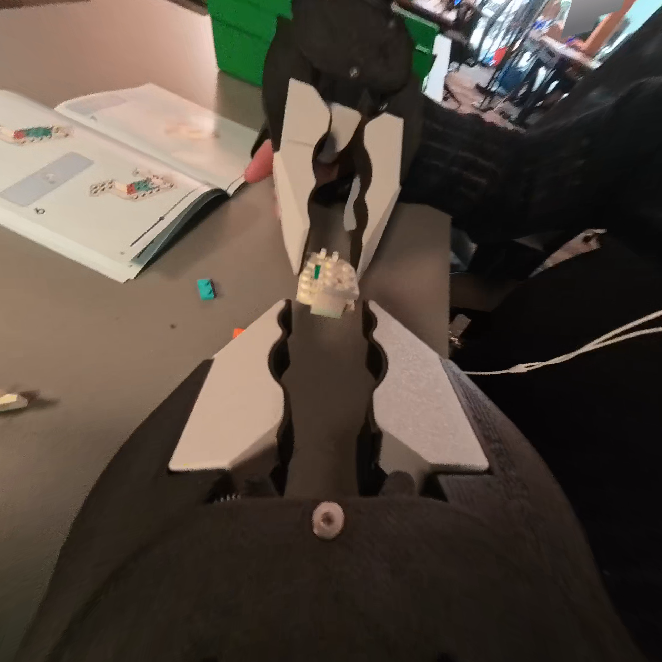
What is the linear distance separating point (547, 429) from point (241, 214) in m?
0.276

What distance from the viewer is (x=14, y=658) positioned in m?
0.093

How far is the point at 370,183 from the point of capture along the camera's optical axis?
0.165m

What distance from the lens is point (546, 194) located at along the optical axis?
29.0cm

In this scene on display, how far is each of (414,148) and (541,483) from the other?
185mm

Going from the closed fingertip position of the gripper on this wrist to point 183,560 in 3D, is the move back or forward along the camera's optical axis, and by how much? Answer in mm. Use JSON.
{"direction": "back", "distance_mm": 107}

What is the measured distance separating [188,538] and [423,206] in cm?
36.9

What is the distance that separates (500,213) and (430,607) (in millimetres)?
385

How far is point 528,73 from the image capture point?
3713 mm

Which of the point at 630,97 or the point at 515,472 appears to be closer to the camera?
the point at 515,472

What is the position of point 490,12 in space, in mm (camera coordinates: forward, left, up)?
(3445, -1982, 3954)

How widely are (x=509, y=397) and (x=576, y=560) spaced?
0.585 feet

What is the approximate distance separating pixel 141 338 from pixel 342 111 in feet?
0.612

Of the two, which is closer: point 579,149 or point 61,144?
point 61,144

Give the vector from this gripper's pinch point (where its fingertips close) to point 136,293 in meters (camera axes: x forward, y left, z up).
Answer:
(0.024, 0.124, 0.009)

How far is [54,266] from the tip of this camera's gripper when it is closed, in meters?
0.174

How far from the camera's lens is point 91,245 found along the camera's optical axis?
170mm

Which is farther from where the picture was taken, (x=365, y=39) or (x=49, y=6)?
(x=49, y=6)

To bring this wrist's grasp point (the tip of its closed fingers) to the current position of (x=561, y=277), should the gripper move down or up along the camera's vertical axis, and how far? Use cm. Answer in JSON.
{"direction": "up", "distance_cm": 2.9}

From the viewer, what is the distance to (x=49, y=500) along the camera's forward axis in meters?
0.116

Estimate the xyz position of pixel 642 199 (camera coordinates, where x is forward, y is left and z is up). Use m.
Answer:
(0.220, -0.247, 0.104)

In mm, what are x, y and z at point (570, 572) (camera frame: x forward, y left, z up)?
(47, -41, -41)

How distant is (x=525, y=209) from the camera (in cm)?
31.1

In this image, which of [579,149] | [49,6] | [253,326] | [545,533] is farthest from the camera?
[49,6]

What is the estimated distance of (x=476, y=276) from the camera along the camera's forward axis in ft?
1.613

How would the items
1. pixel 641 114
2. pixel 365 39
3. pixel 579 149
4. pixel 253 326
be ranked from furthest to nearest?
pixel 579 149 → pixel 641 114 → pixel 365 39 → pixel 253 326

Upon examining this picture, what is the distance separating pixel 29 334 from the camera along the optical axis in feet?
0.484
